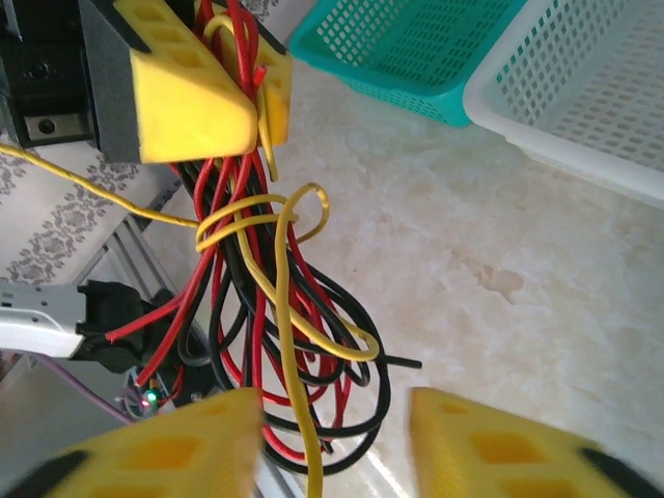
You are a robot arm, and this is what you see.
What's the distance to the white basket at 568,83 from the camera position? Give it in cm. 40.3 centimeters
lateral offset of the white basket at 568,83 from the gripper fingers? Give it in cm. 23.6 centimeters to the right
